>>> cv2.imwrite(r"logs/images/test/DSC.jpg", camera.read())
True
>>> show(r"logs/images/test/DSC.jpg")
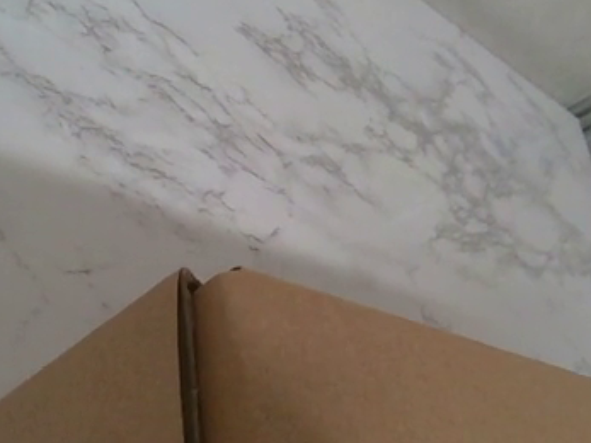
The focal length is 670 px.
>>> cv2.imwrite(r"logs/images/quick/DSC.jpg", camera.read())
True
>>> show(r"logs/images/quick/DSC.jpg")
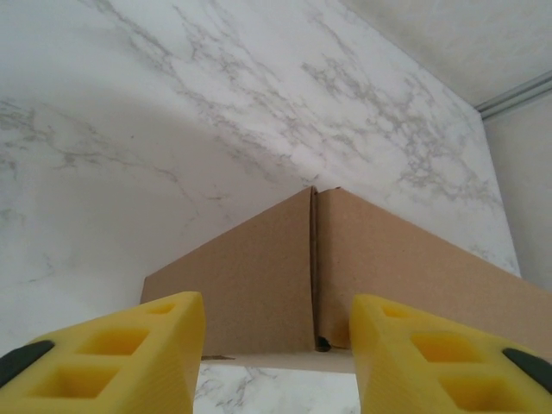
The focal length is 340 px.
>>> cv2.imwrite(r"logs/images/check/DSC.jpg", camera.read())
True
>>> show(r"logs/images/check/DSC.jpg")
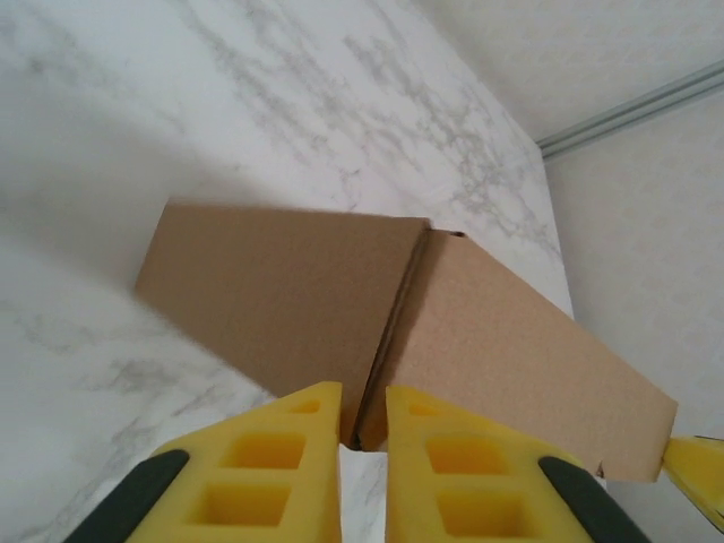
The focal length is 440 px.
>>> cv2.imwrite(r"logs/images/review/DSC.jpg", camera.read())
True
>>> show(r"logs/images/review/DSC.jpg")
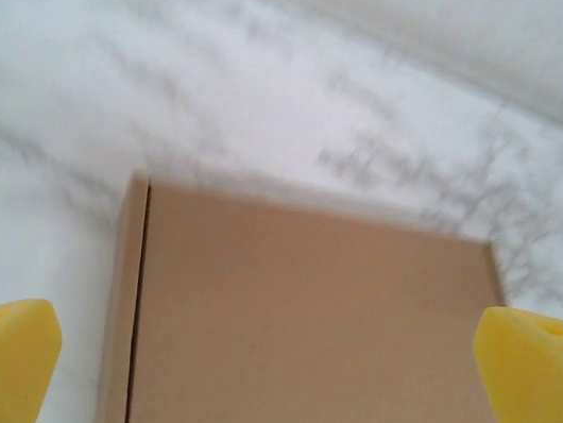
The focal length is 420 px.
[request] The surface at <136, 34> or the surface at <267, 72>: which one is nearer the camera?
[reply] That would be the surface at <136, 34>.
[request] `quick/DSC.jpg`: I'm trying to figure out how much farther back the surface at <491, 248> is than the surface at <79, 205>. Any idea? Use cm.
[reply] Around 38.1 cm deeper.
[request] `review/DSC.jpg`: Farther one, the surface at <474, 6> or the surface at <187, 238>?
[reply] The surface at <474, 6> is the farther one.
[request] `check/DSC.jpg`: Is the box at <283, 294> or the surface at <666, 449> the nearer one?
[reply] Pretty sure it's the box at <283, 294>.
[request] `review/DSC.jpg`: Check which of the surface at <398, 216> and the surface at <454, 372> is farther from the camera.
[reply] the surface at <398, 216>
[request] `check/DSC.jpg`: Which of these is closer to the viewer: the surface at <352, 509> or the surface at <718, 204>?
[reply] The surface at <352, 509> is closest.
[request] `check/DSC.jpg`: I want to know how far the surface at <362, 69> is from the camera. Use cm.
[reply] About 42.3 cm.
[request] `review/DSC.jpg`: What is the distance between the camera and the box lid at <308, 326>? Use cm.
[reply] Approximately 24.1 cm.
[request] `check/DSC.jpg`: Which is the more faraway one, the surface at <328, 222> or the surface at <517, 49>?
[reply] Probably the surface at <517, 49>.
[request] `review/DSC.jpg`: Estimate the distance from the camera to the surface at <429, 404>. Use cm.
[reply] 26.1 cm from the camera.
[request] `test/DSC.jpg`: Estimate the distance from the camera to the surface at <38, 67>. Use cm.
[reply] The depth is 30.2 cm.
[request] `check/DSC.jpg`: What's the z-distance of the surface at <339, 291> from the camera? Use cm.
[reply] About 11.1 cm.
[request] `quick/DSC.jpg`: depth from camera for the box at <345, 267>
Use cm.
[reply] Its depth is about 10.7 cm.
